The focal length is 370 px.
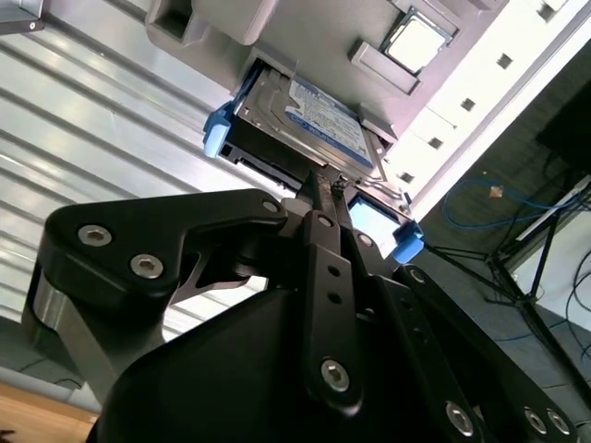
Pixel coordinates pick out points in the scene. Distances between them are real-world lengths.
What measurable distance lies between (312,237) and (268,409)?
0.05 m

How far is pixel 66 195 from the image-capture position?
362 mm

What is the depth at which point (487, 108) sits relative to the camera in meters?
0.30

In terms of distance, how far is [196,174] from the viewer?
346 mm

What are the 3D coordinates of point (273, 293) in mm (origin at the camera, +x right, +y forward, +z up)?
(-5, 86, -17)

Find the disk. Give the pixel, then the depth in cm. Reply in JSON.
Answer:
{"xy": [318, 114], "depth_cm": 22.4}

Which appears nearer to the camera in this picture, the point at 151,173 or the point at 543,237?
the point at 151,173

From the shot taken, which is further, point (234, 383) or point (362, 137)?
point (362, 137)

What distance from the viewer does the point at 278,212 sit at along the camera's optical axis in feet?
0.37

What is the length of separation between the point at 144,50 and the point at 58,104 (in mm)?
96

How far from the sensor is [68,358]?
80mm

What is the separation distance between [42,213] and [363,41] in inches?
13.88

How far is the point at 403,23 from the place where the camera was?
0.850 ft

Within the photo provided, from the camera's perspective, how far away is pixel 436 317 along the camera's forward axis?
0.10m

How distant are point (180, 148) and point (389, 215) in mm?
224

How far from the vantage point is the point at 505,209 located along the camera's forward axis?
4.162 ft

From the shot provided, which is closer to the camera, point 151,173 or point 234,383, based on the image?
point 234,383

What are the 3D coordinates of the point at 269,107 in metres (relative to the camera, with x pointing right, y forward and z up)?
(-0.013, 0.183, 0.056)
